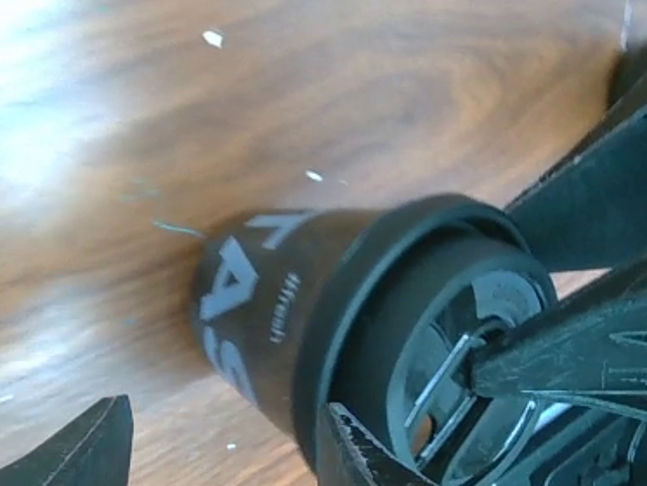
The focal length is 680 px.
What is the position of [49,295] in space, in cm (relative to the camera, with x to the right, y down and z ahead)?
(-8.7, 1.7, 20.8)

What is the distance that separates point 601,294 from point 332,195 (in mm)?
133

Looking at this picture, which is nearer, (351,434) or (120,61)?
(351,434)

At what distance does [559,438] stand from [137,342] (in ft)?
0.90

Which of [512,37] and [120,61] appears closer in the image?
[120,61]

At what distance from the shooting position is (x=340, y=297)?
156mm

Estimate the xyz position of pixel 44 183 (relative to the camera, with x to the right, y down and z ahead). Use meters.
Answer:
(-0.086, -0.019, 0.203)

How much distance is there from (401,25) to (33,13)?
14.5 centimetres

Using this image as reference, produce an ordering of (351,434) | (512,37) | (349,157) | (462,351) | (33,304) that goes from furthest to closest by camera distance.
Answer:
1. (512,37)
2. (349,157)
3. (33,304)
4. (462,351)
5. (351,434)

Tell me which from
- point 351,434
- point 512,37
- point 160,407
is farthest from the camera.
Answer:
point 512,37

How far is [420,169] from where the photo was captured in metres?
0.30

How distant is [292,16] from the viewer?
25.0 centimetres

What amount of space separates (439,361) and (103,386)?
12.1 cm

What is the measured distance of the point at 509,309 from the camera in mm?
175

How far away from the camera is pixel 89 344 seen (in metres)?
0.22

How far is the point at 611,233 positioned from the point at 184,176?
0.440 feet

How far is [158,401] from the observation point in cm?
23.7

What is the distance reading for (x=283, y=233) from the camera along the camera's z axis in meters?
0.20

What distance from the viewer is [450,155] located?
0.31 meters

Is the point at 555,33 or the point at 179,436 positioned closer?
the point at 179,436

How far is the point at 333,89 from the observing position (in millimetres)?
266

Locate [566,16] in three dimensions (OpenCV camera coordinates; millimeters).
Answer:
(115, -107, 344)

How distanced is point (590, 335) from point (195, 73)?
0.15 metres
